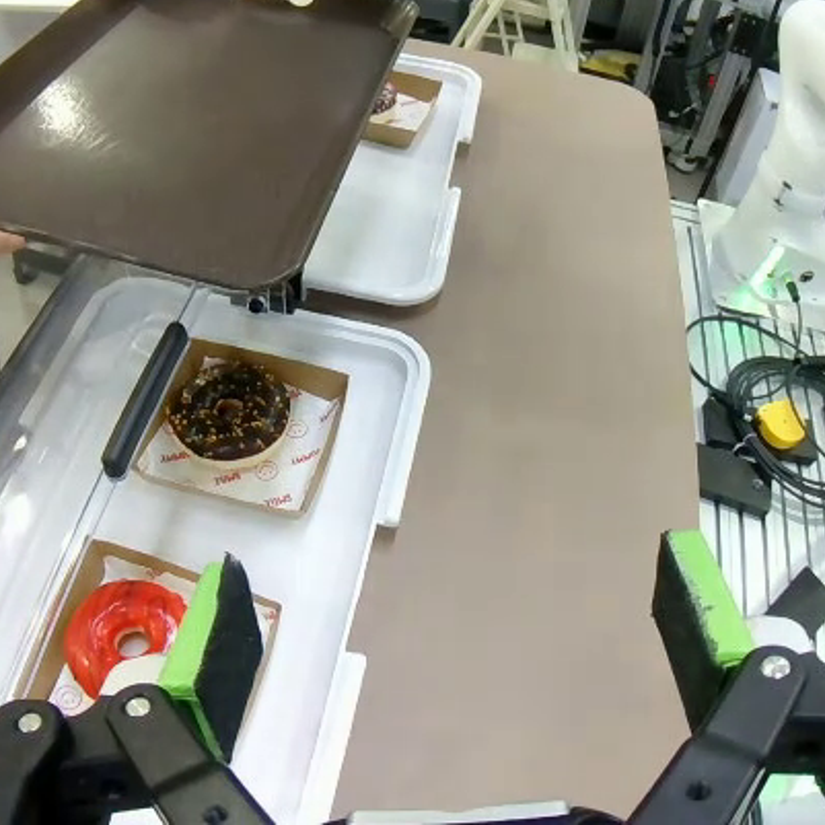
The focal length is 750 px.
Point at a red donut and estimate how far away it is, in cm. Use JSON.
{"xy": [116, 610], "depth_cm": 44.0}
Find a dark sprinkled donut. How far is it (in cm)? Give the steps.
Position in the image: (231, 412)
Endpoints: (169, 411), (289, 411)
Size in pixels = 289 - 169 = 120 px
Actual size: about 9.4 cm
Depth = focal length * actual size / size in pixels = 750 * 9.4 / 120 = 58.8 cm
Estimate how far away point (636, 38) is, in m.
2.698
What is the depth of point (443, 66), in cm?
95.0
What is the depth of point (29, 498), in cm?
51.6
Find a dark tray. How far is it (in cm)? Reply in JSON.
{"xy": [171, 130], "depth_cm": 51.2}
